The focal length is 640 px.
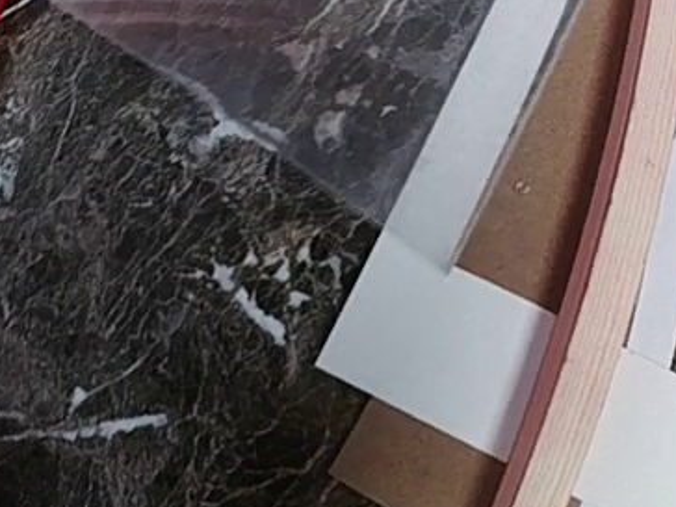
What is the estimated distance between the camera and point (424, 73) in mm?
229

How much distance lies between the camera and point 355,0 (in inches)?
9.50

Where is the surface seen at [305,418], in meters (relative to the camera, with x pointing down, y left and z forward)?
(0.057, 0.011, 0.214)

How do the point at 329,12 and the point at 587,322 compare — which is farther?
the point at 329,12

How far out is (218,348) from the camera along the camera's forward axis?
22.7cm

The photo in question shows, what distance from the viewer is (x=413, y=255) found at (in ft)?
0.695

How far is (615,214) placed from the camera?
19.2 cm

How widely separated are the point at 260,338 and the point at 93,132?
11.8 cm

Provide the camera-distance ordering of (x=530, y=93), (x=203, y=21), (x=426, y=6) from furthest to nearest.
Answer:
(x=203, y=21) > (x=426, y=6) > (x=530, y=93)

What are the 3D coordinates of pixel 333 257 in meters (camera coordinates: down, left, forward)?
(0.001, 0.002, 0.223)

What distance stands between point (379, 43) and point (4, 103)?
0.595 feet

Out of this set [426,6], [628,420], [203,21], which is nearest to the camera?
[628,420]

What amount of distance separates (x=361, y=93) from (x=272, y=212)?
55 mm

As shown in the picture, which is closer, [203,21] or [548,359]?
[548,359]

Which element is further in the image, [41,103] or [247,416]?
[41,103]

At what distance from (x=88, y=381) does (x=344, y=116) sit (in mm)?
143

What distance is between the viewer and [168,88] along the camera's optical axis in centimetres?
25.3

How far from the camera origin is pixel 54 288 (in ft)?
0.812

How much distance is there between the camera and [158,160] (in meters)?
0.247

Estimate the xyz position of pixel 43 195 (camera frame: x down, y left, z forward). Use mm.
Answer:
(-26, 128, 258)

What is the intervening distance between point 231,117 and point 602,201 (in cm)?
14.1

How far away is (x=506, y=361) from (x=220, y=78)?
0.154m

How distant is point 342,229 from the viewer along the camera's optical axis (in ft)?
0.737
